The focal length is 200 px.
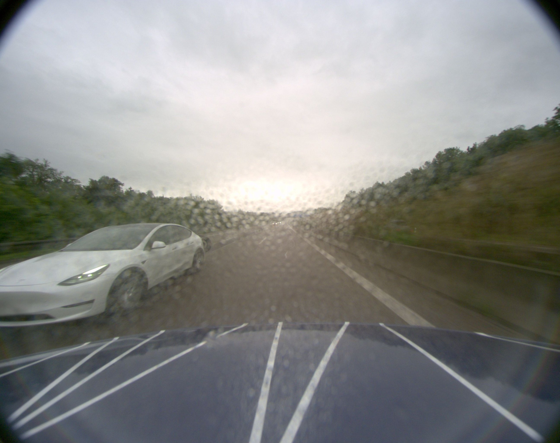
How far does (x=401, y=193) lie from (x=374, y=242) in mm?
76385

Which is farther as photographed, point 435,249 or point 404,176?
point 404,176

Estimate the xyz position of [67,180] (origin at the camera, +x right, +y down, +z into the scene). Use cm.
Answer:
(-6890, -1404, 6340)

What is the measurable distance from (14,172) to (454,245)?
27158 millimetres

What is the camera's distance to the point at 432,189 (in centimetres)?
6204

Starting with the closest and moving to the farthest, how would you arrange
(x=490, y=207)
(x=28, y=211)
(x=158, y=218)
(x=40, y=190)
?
(x=490, y=207), (x=28, y=211), (x=40, y=190), (x=158, y=218)

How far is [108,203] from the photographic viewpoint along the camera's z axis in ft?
139

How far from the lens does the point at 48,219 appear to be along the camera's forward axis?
1468 cm

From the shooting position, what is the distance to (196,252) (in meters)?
6.14

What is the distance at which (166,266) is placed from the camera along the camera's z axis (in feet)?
15.0

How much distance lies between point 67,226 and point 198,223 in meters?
23.5

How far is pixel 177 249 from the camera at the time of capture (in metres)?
5.27

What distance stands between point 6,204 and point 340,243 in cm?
2102

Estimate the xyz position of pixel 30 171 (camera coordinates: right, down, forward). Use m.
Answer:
(-20.10, -4.16, 15.75)

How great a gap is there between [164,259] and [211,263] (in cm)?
380

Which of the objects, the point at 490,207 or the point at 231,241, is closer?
the point at 490,207

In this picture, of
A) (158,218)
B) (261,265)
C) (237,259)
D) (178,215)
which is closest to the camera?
(261,265)

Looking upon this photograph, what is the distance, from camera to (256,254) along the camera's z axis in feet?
33.1

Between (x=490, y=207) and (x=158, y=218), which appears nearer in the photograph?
(x=490, y=207)

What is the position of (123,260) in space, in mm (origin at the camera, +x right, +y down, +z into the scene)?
(-3008, 700, 3758)

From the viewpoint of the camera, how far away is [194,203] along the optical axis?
39.3 metres

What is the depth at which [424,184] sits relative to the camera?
56.9 meters

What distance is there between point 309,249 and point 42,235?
17.6 meters
